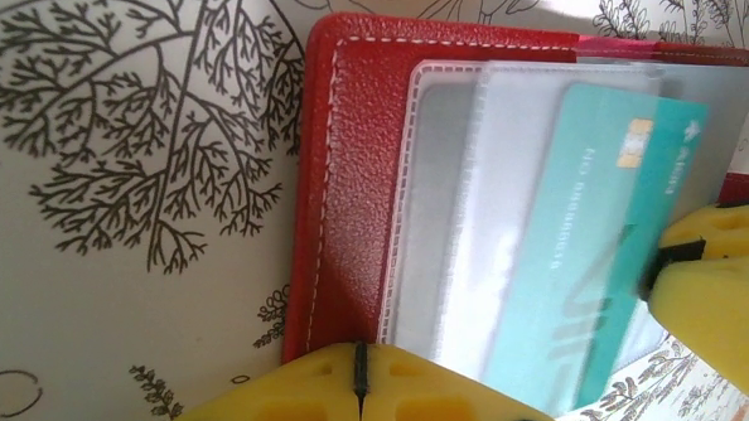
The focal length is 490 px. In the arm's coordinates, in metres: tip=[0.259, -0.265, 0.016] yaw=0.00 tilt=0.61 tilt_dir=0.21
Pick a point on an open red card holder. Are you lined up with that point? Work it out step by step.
Open red card holder: at (346, 201)
Going straight down, the gripper lands at: (346, 356)
Gap right in the image ≈ -0.005 m
Gap up in the image ≈ 0.036 m
Image right, in the arm's axes = (cos(yaw), sin(yaw)) = (cos(0.00), sin(0.00)) = (1.000, 0.000)
Image up, in the arm's axes = (-sin(yaw), cos(yaw)) = (0.000, 1.000)
Move = gap right × image right + gap up × image up = -0.005 × (1.000, 0.000) + 0.036 × (0.000, 1.000) = (-0.005, 0.036) m
Goal = tip + move = (0.259, -0.265) + (-0.005, 0.036) = (0.254, -0.229) m
Distance to move = √((-0.005)² + 0.036²) = 0.036 m
Lined up (within 0.02 m)? 0.036 ≥ 0.02, so no
